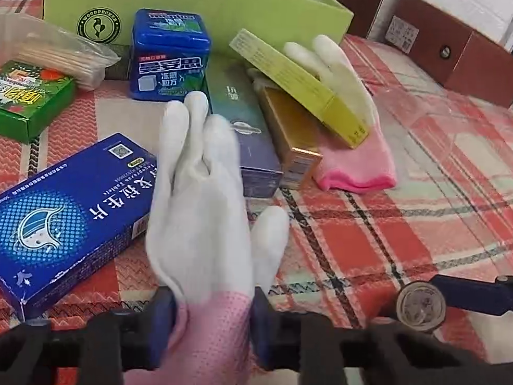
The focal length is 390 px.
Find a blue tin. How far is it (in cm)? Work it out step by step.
Position in the image: (168, 56)
Edges: (131, 53), (208, 60)
Size in the image = sqrt((208 - 131)**2 + (60 - 53)**2) = 77 px
Physical size ~ 5.4 cm
Depth = focal length * physical size / size in the image = 390 * 5.4 / 77 = 27.4 cm
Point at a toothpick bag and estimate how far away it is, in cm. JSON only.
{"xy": [57, 50], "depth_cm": 23.5}
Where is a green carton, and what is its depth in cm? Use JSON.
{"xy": [17, 99], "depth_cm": 21.4}
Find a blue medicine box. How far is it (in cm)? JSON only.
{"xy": [57, 225], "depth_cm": 15.8}
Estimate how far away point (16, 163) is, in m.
0.20
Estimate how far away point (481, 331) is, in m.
0.19
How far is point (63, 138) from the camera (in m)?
0.23
